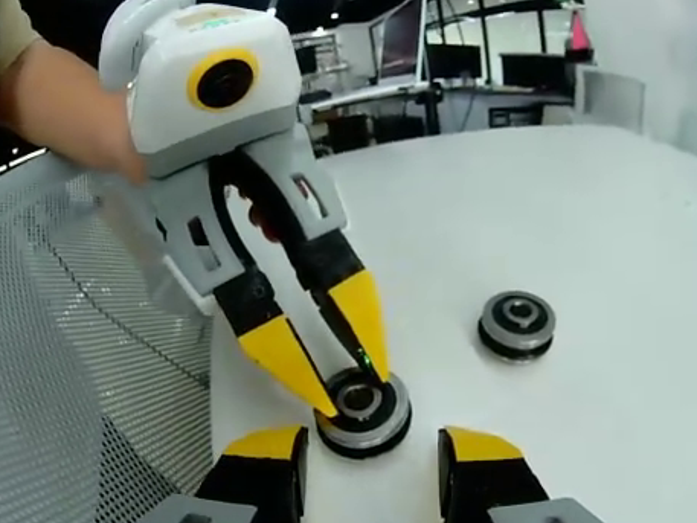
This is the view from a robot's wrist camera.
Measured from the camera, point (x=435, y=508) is 9cm away.
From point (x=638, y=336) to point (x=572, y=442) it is 9cm.
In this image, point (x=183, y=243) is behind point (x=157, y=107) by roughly 3cm.
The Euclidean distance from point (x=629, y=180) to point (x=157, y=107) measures 55cm.
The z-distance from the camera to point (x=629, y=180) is 34cm.
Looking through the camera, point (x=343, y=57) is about 413cm away.
